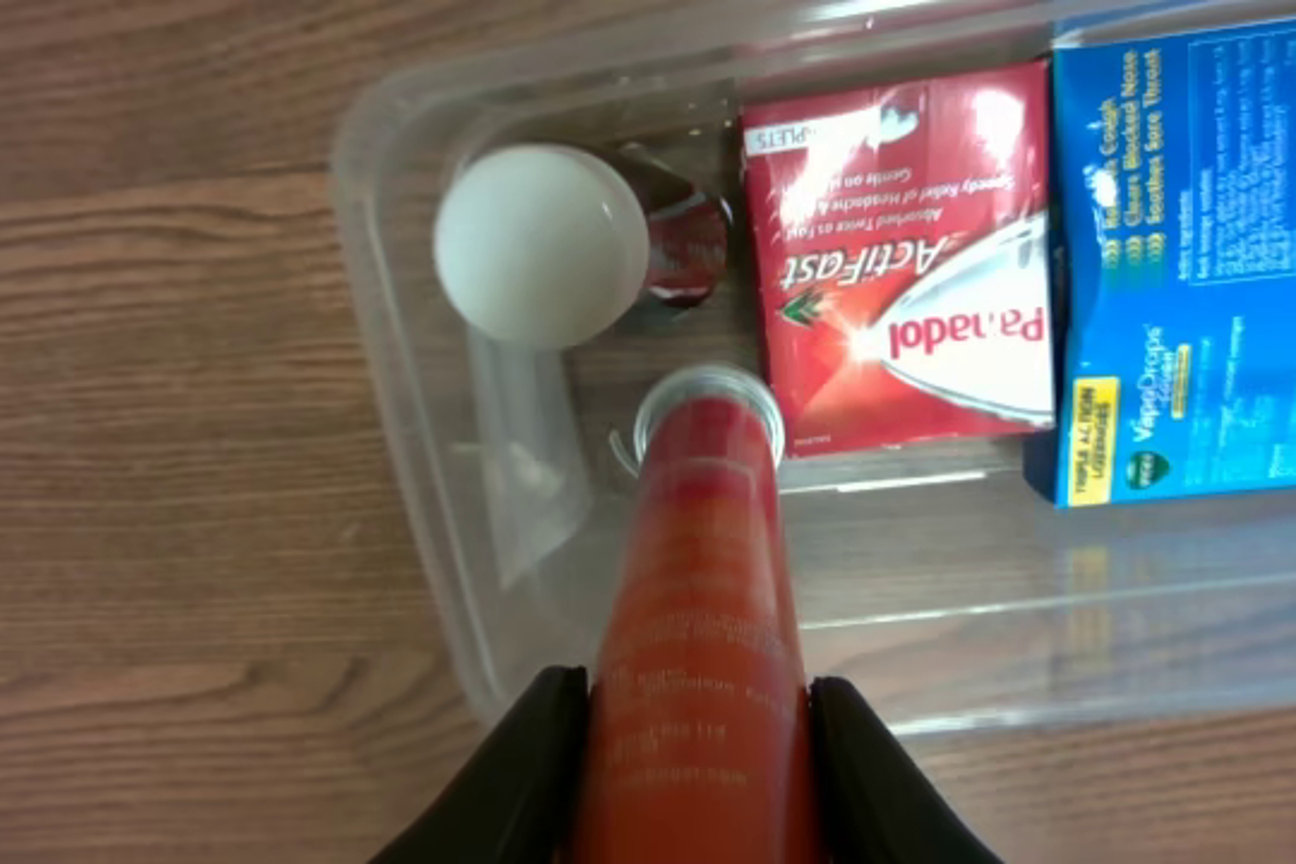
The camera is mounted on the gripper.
[request] If you were moving the blue box @ 1242,130 instead, would you move it right or left, as the camera sees it, to put it dead centre?
[reply] left
[request] To get the blue box @ 1242,130 out of the picture by the shortest sideways route, do I slide it right or left?
[reply] right
